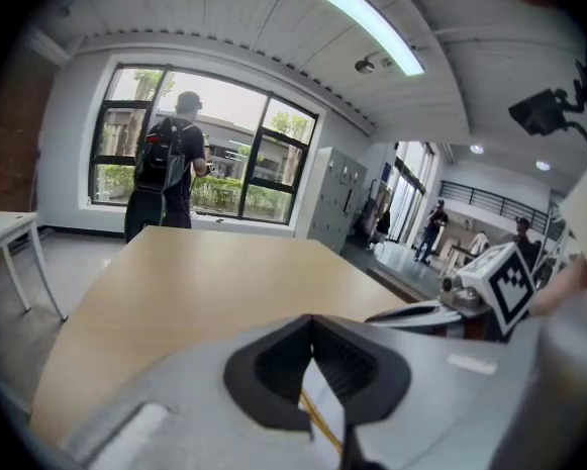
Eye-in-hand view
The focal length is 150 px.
**Question:** Is the surface at (x=370, y=283) located more distant from the camera compared to the surface at (x=186, y=334)? Return a boolean.
**Answer:** true

**Question:** Camera distance of the surface at (x=290, y=151)? Reply in plain English.
**Answer:** Maybe 2327 mm.

**Question:** Estimate depth: the surface at (x=407, y=215). Reply in plain English.
**Answer:** It's roughly 4440 mm from the lens.

**Question:** Can you tell me which is farther away, the surface at (x=251, y=156) or the surface at (x=365, y=282)? Reply in plain English.
**Answer:** The surface at (x=251, y=156), by depth.

**Question:** Find the distance between the surface at (x=253, y=309) and the camera. Reply in plain English.
**Answer:** The surface at (x=253, y=309) sits about 318 mm away.

